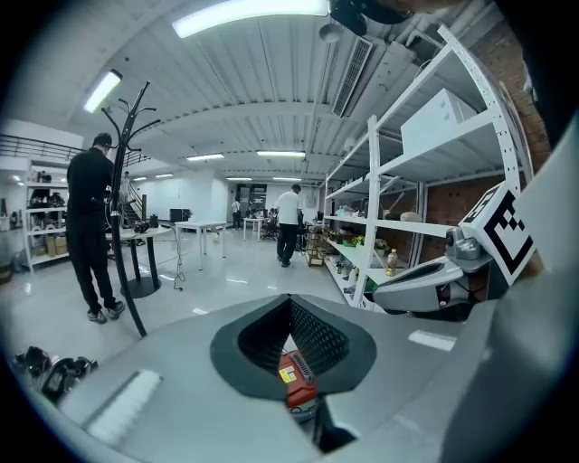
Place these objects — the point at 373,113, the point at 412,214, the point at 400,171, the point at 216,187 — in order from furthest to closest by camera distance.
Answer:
the point at 216,187, the point at 373,113, the point at 400,171, the point at 412,214

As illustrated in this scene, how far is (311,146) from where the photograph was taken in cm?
343.0

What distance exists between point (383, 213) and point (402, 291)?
1.35 meters

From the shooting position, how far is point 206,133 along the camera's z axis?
8.463 feet

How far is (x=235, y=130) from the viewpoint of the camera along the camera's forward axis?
263.3 centimetres

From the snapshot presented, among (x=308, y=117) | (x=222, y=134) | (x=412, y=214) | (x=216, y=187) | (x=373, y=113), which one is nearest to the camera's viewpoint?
(x=412, y=214)

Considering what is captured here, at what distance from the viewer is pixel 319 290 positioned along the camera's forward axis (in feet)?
5.70

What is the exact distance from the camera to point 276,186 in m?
4.95

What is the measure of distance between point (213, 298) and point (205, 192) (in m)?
4.62

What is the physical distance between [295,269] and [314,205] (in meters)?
3.29

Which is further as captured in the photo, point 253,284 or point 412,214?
point 253,284

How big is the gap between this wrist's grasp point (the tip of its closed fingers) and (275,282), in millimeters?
1942

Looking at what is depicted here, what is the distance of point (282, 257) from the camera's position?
9.174 feet

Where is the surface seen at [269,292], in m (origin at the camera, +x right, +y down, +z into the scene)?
(-0.248, 0.811, 1.625)

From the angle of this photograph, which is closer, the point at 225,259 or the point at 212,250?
the point at 225,259

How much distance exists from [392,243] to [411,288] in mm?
1859

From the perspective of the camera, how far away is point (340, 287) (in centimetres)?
155.2

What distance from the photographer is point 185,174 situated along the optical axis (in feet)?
14.79

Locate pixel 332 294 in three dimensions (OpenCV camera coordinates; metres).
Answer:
(0.574, 0.865, 1.647)

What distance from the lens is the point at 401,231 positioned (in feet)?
4.40

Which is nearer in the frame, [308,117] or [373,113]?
[373,113]

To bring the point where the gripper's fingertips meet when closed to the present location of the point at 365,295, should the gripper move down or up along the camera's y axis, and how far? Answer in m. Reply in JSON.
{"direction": "down", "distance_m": 0.512}

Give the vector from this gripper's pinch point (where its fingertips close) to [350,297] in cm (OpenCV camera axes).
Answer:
(64.1, 67.7, 116.3)

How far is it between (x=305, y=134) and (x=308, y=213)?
289.4 cm

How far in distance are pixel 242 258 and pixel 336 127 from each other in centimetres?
341.1

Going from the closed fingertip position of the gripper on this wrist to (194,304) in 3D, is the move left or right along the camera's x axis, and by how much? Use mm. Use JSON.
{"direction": "left", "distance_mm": 1013}

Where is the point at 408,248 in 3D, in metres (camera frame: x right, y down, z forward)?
(1.291, 0.212, 1.188)
